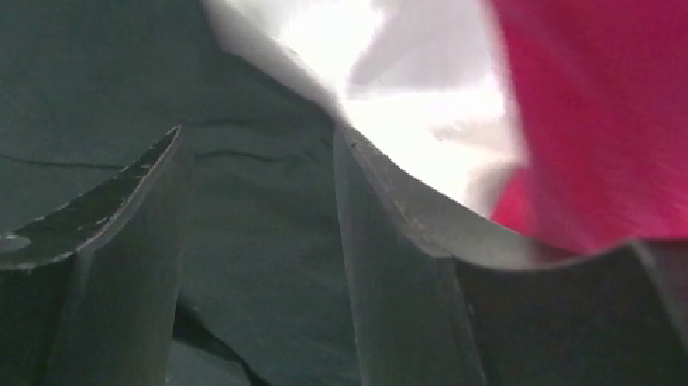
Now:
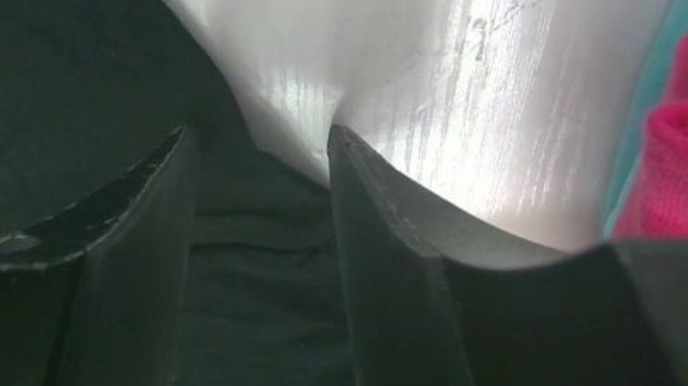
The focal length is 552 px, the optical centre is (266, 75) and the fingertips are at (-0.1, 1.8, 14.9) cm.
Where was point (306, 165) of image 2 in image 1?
[285, 70]
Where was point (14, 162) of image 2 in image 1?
[35, 80]
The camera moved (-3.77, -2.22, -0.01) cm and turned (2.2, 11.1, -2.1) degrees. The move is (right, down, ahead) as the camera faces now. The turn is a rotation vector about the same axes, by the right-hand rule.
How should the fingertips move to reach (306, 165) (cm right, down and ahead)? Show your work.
In image 1: (285, 70)
Lens distortion: small
Without the rotation = (285, 70) rotated by (-2.2, -11.1, 2.1) degrees = (177, 90)
Disparity in x = 177 - 306 = -129 px
Pixels from centre = 177 - 266 = -89 px
Depth = (focal length * move right - pixels from centre * move ahead) / disparity = (552 * (-3.77) - (-89) * (-0.01)) / (-129) = (-2081.04 - 0.89) / (-129) = -2081.93 / (-129) = 16.1 cm
Right of the camera = (x - centre x) * depth / focal length = (306 - 266) * 16.1 / 552 = 1.2 cm
Down from the camera = (y - centre y) * depth / focal length = (165 - 75) * 16.1 / 552 = 2.6 cm
Offset = (right, down, depth) - fingertips = (1.2, 2.6, 16.1) - (-0.1, 1.8, 14.9) = (1.3, 0.8, 1.2) cm
Would the fingertips close on that exact spot? maybe
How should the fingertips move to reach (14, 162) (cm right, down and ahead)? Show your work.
In image 1: (35, 80)
Lens distortion: small
Without the rotation = (35, 80) rotated by (-2.2, -11.1, 2.1) degrees = (-104, 91)
Disparity in x = -104 - 14 = -118 px
Pixels from centre = -104 - 266 = -370 px
Depth = (focal length * move right - pixels from centre * move ahead) / disparity = (552 * (-3.77) - (-370) * (-0.01)) / (-118) = (-2081.04 - 3.7) / (-118) = -2084.74 / (-118) = 17.7 cm
Right of the camera = (x - centre x) * depth / focal length = (14 - 266) * 17.7 / 552 = -8.1 cm
Down from the camera = (y - centre y) * depth / focal length = (162 - 75) * 17.7 / 552 = 2.8 cm
Offset = (right, down, depth) - fingertips = (-8.1, 2.8, 17.7) - (-0.1, 1.8, 14.9) = (-8.0, 1.0, 2.8) cm
Would the fingertips close on that exact spot? no
